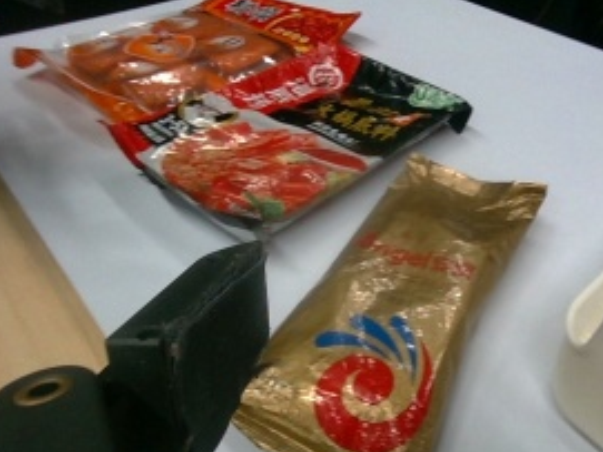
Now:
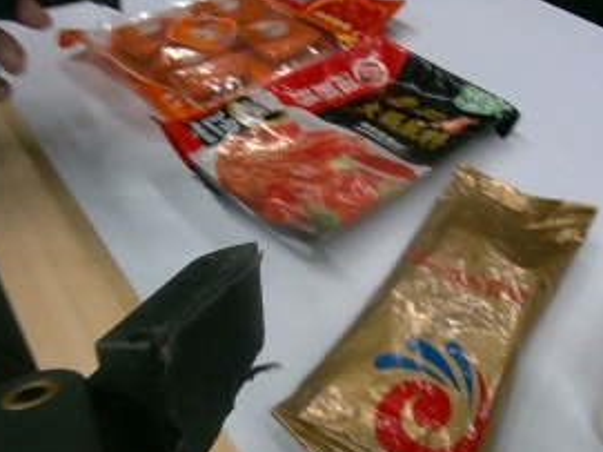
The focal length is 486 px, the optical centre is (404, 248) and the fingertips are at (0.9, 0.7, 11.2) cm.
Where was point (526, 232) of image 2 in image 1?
[477, 214]
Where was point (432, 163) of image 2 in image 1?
[383, 154]
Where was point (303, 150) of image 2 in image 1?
[253, 147]
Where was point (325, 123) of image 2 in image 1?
[278, 123]
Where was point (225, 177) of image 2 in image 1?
[171, 172]
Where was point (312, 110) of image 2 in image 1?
[264, 111]
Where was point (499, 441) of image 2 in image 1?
[446, 413]
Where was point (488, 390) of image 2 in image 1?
[433, 362]
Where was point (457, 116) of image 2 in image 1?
[410, 113]
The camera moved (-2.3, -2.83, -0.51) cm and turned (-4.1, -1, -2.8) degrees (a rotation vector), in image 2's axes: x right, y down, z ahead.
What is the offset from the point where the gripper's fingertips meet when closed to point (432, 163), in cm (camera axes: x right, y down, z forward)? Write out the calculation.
Same point in image 1: (383, 154)
Lens distortion: small
Without the rotation = (383, 154) rotated by (4.1, 1, 2.8) degrees = (397, 117)
Parallax in y = 117 - 163 = -46 px
Pixels from centre = 117 - 248 = -131 px
Depth = (focal length * move down - pixels from centre * move ahead) / parallax = (486 * (-2.83) - (-131) * (-0.51)) / (-46) = (-1375.38 - 66.81) / (-46) = -1442.19 / (-46) = 31.4 cm
Right of the camera = (x - centre x) * depth / focal length = (432 - 404) * 31.4 / 486 = 1.8 cm
Down from the camera = (y - centre y) * depth / focal length = (163 - 248) * 31.4 / 486 = -5.5 cm
Offset = (right, down, depth) - fingertips = (1.8, -5.5, 31.4) - (0.9, 0.7, 11.2) = (0.9, -6.2, 20.2) cm
Between the fingers? no
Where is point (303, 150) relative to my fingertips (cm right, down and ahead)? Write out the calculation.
Same point in image 1: (253, 147)
Lens distortion: small
Without the rotation = (253, 147) rotated by (4.1, 1, 2.8) degrees = (266, 104)
Parallax in y = 104 - 150 = -46 px
Pixels from centre = 104 - 248 = -144 px
Depth = (focal length * move down - pixels from centre * move ahead) / parallax = (486 * (-2.83) - (-144) * (-0.51)) / (-46) = (-1375.38 - 73.44) / (-46) = -1448.82 / (-46) = 31.5 cm
Right of the camera = (x - centre x) * depth / focal length = (303 - 404) * 31.5 / 486 = -6.5 cm
Down from the camera = (y - centre y) * depth / focal length = (150 - 248) * 31.5 / 486 = -6.4 cm
Offset = (right, down, depth) - fingertips = (-6.5, -6.4, 31.5) - (0.9, 0.7, 11.2) = (-7.4, -7.1, 20.3) cm
Between the fingers? no
